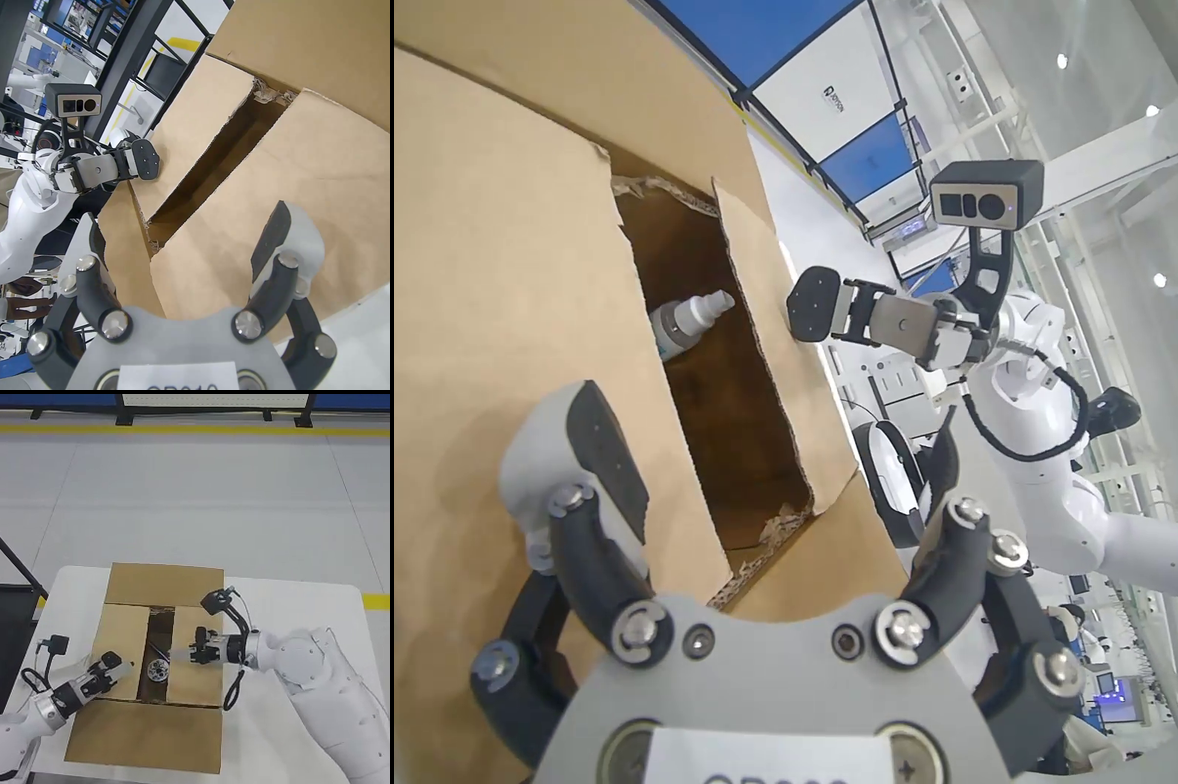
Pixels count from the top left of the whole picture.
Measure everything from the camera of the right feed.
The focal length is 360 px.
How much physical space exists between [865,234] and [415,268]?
17.983ft

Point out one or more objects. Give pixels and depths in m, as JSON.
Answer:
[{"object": "small spray bottle", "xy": [688, 320], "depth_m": 0.261}]

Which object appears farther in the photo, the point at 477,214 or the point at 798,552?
the point at 798,552

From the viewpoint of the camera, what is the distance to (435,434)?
89 mm

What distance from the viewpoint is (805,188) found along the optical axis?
3.356 meters

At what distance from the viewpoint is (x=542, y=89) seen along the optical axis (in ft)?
0.480

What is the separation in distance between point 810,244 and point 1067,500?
292.4cm

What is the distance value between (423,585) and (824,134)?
396.2cm

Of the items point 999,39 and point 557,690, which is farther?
point 999,39

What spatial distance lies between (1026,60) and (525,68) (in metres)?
6.934

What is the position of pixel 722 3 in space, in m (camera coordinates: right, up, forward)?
(-0.367, 2.238, 1.883)

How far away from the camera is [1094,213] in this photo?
4.921 metres

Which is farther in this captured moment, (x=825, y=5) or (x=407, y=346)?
(x=825, y=5)

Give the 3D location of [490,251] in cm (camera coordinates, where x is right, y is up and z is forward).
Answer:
(-10.1, 4.9, 11.4)

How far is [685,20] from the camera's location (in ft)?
6.283

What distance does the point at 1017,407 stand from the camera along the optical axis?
37.4 cm

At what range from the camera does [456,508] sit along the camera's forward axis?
89 millimetres

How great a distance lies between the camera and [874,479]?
1829 millimetres
